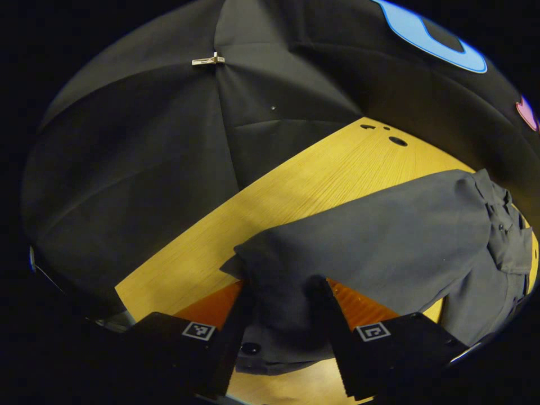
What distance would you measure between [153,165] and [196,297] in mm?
479

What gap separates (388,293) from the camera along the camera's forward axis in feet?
0.367

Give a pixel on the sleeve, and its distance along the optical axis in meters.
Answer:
(394, 236), 0.155 meters

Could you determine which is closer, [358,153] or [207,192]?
[358,153]

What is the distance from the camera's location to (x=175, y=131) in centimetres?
43.0

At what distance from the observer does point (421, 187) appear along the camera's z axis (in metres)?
0.218

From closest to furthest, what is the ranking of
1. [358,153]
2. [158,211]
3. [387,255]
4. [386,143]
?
1. [387,255]
2. [358,153]
3. [386,143]
4. [158,211]

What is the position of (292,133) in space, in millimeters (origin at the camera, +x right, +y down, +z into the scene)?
(74, -273, 577)

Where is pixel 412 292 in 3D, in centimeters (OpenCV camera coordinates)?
(12.8, 9.4, 10.5)

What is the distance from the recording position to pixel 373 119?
0.479 metres

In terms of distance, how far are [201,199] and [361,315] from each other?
607 millimetres

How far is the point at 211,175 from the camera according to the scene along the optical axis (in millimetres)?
573

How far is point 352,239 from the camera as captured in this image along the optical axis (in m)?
0.158

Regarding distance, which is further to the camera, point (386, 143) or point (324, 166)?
point (386, 143)

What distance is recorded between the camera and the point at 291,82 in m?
0.436

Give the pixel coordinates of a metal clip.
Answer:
(207, 61)

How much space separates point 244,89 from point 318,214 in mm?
492

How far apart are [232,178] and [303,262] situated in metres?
0.525

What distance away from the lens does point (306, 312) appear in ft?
0.369
